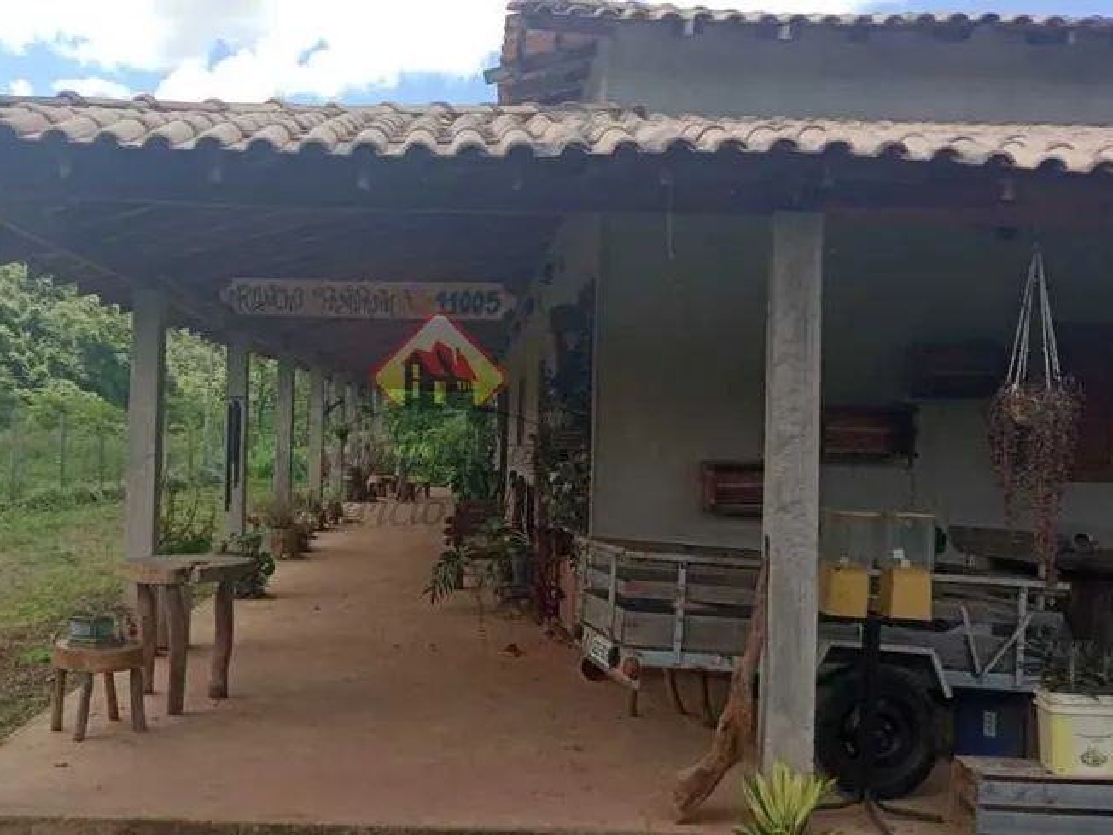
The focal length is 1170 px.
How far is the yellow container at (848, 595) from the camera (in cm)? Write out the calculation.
Endpoints: (845, 564), (845, 619)
Real span ≈ 24.1 cm
Span in the image = 619 - 564 = 55 px
Distance = focal length × real span / span in the image = 1170 × 24.1 / 55 = 512.7 cm
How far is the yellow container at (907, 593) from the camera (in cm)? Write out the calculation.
Endpoints: (904, 565), (904, 622)
Real span ≈ 25.0 cm
Span in the image = 622 - 565 = 57 px
Distance = focal length × real span / span in the image = 1170 × 25.0 / 57 = 513.2 cm
